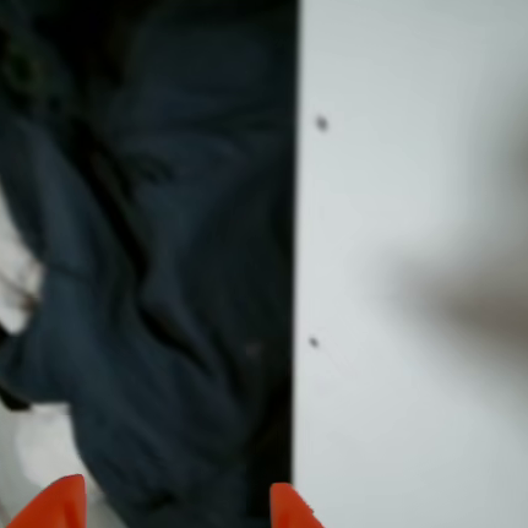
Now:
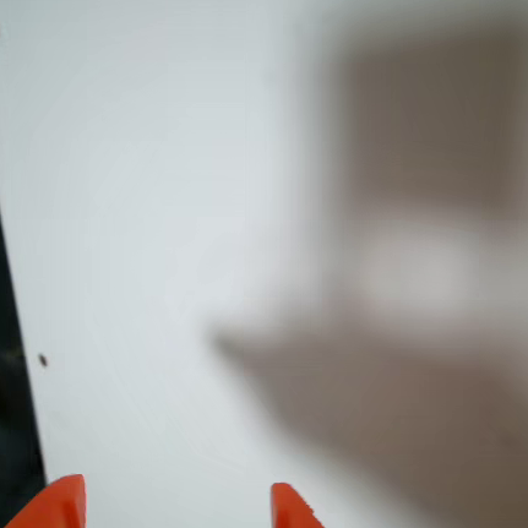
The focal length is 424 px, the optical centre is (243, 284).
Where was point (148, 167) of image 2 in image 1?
[461, 198]
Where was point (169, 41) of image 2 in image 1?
[491, 131]
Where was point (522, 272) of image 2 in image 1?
out of view
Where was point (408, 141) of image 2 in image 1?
out of view
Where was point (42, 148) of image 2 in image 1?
[362, 192]
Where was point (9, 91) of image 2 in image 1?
[338, 160]
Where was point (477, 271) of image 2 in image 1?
out of view
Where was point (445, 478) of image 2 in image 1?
out of view
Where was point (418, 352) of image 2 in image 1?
out of view
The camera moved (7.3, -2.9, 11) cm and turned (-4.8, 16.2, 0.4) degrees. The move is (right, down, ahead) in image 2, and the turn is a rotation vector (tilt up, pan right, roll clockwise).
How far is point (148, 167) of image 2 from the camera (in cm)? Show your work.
Same point in image 1: (461, 198)
Lens distortion: small
With the camera's turn undone = (461, 198) rotated by (4.8, -16.2, -0.4) degrees = (327, 169)
Parallax in x = 327 − 148 = 179 px
Pixels from centre = 327 − 243 = 84 px
Depth = (focal length × move right − pixels from centre × move ahead) ÷ parallax = (424 × 7.3 − 84 × 11) ÷ 179 = (3095.2 − 924) ÷ 179 = 2171.2 ÷ 179 = 12.1 cm
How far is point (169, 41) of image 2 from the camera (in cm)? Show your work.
Same point in image 1: (491, 131)
Lens distortion: small
With the camera's turn undone = (491, 131) rotated by (4.8, -16.2, -0.4) degrees = (354, 108)
Parallax in x = 354 − 169 = 185 px
Pixels from centre = 354 − 243 = 111 px
Depth = (focal length × move right − pixels from centre × move ahead) ÷ parallax = (424 × 7.3 − 111 × 11) ÷ 185 = (3095.2 − 1221) ÷ 185 = 1874.2 ÷ 185 = 10.1 cm
